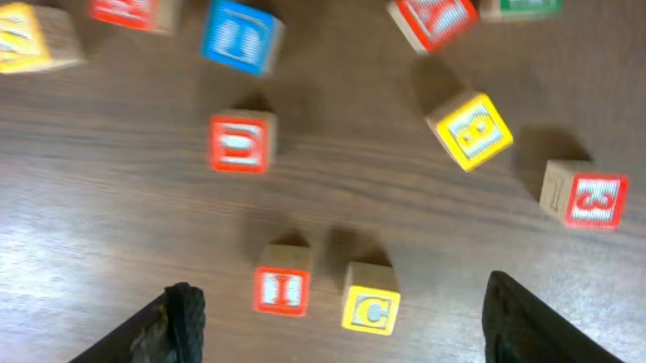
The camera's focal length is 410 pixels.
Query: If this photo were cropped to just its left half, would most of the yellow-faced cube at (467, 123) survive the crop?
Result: no
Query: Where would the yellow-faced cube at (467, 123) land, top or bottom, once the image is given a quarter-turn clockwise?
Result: bottom
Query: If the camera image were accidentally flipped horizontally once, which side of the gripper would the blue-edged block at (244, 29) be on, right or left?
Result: right
